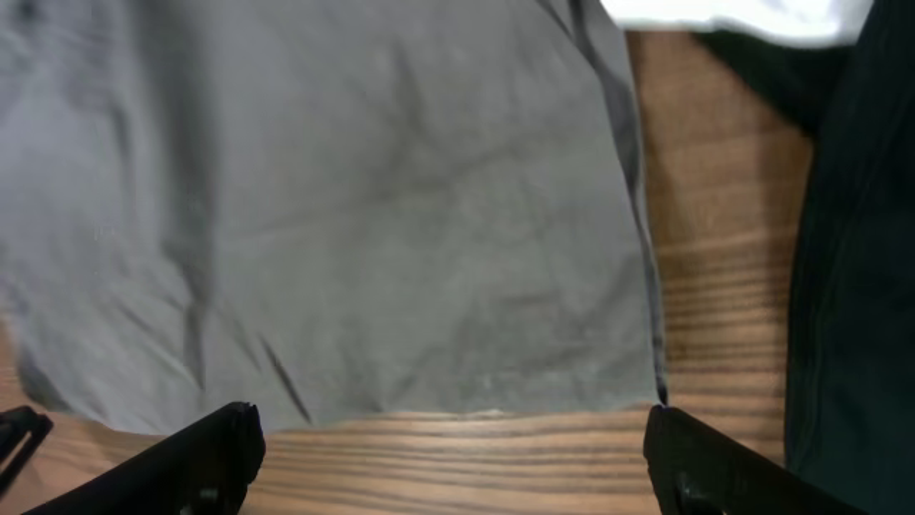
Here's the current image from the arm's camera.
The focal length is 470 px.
Is the grey fabric @ (x=325, y=229) leftward or rightward of the gripper?
Left.
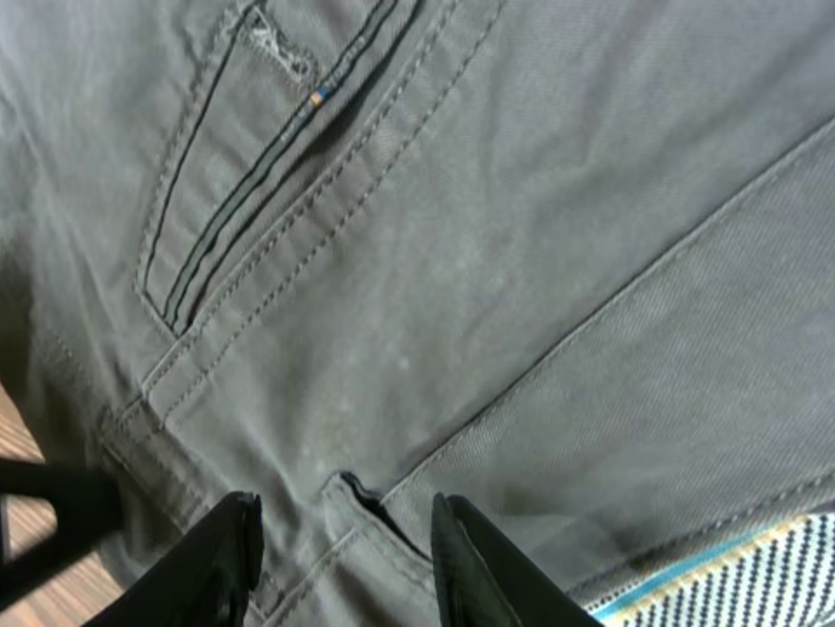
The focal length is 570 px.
Is the grey fabric @ (x=543, y=302) leftward or rightward of the gripper?
Right.
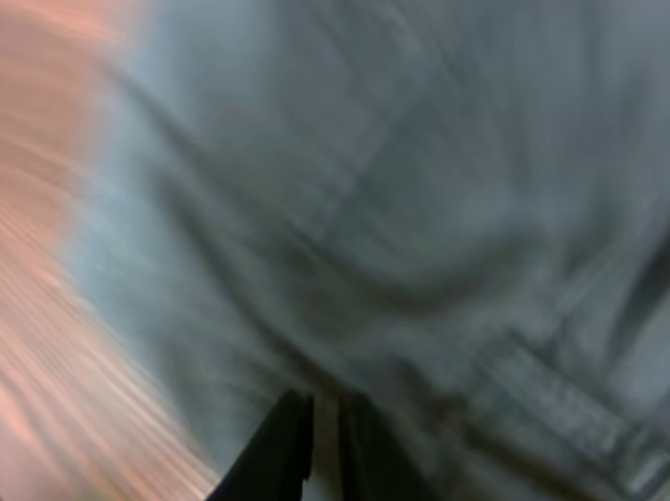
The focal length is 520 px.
Is the grey fabric @ (x=465, y=147) leftward or rightward of the gripper?
Right.
